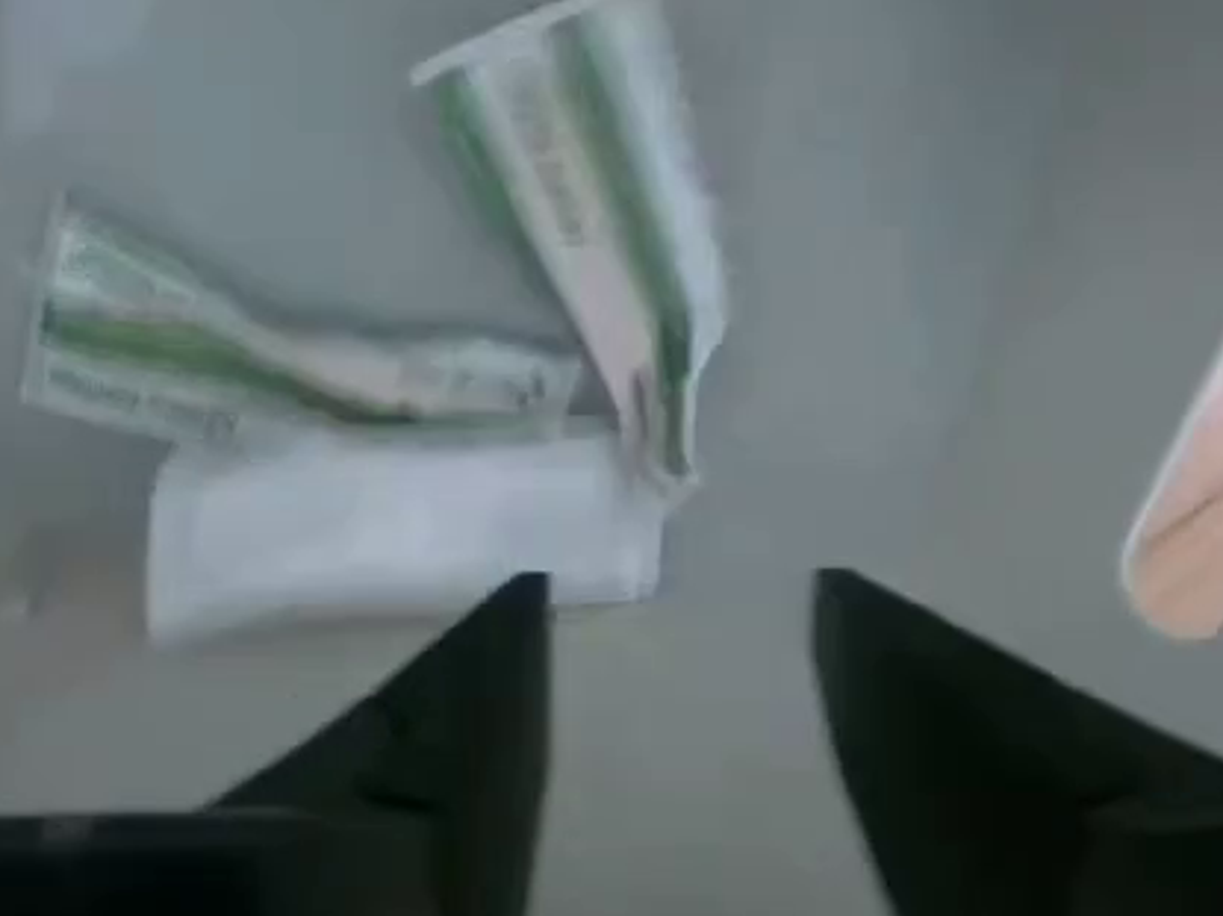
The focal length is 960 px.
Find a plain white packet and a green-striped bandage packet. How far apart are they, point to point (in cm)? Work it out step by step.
Plain white packet: at (375, 528), depth: about 16.7 cm
Green-striped bandage packet: at (558, 98), depth: about 14.3 cm
Difference in the image plane: about 7.4 cm
Depth difference = 16.7 - 14.3 = 2.4 cm
Distance = sqrt(difference in the image plane^2 + depth difference^2) = sqrt(7.4^2 + 2.4^2) = 7.8 cm
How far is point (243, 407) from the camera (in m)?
0.16
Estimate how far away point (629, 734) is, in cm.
20.8
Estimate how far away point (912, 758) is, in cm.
7.9
